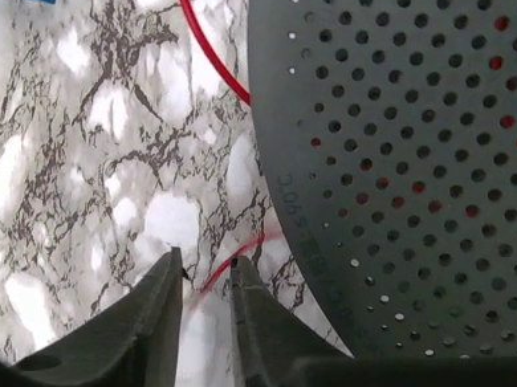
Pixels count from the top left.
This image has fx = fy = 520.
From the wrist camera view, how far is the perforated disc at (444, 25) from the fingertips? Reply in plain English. Distance from the fingertips to the perforated disc at (444, 25): 8.9 centimetres.
